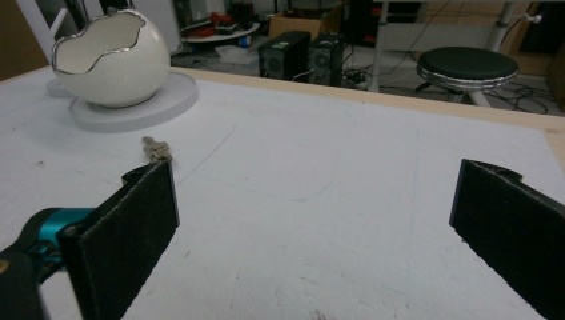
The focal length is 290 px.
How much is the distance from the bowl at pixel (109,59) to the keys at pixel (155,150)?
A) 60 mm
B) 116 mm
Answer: B) 116 mm
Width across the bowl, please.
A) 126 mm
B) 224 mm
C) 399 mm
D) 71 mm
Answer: A) 126 mm
